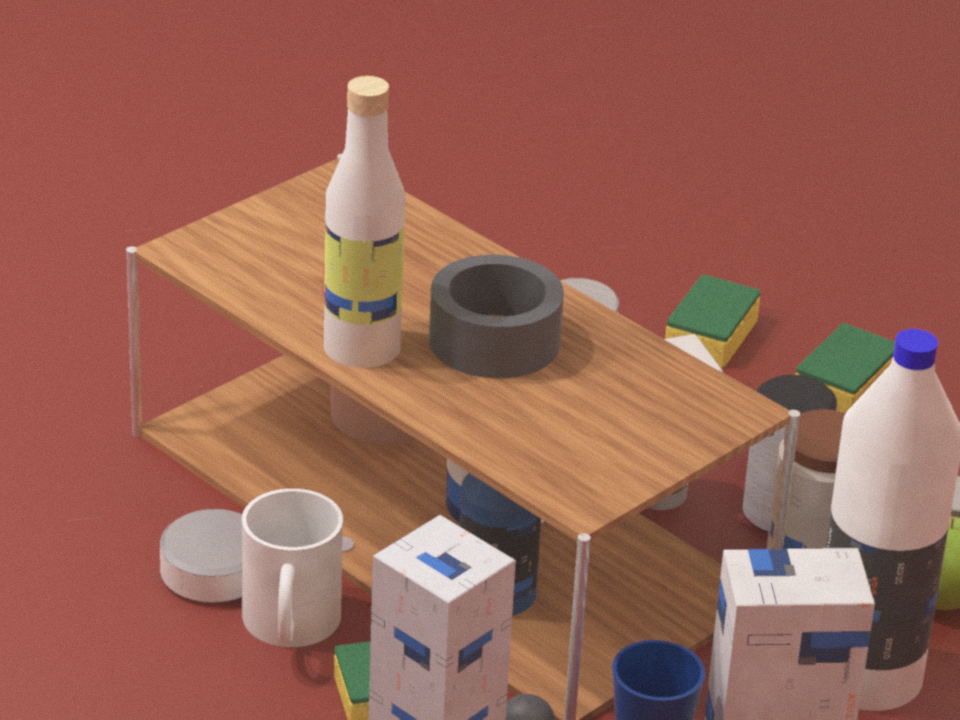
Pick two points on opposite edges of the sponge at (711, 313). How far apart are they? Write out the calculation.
Real size ≈ 6.5 cm
Edges: (684, 299), (747, 332)
Apparent size = √((747 - 684)² + (332 - 299)²) = 71 px
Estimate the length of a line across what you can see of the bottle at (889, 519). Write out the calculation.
Real size ≈ 8.6 cm
Edges: (831, 511), (948, 527)
Apparent size = √((948 - 831)² + (527 - 511)²) = 118 px
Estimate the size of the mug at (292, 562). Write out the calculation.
Real size ≈ 12.2 cm
Edges: (292, 489), (292, 646)
Apparent size = 646 - 489 = 157 px
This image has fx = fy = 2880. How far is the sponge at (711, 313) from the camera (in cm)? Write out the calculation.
Depth = focal length × real size / apparent size = 2880 × 6.5 / 71 = 263.7 cm
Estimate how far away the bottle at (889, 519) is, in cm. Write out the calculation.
Depth = focal length × real size / apparent size = 2880 × 8.6 / 118 = 209.9 cm
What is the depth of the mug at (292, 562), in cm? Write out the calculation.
Depth = focal length × real size / apparent size = 2880 × 12.2 / 157 = 223.8 cm
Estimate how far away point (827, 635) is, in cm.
206.7
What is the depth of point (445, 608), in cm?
196.9
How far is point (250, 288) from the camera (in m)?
2.316
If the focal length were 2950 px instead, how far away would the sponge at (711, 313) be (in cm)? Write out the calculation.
Depth = focal length × real size / apparent size = 2950 × 6.5 / 71 = 270.1 cm
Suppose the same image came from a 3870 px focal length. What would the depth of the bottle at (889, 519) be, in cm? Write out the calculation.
Depth = focal length × real size / apparent size = 3870 × 8.6 / 118 = 282.1 cm
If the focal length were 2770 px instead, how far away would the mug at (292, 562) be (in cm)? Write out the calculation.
Depth = focal length × real size / apparent size = 2770 × 12.2 / 157 = 215.2 cm
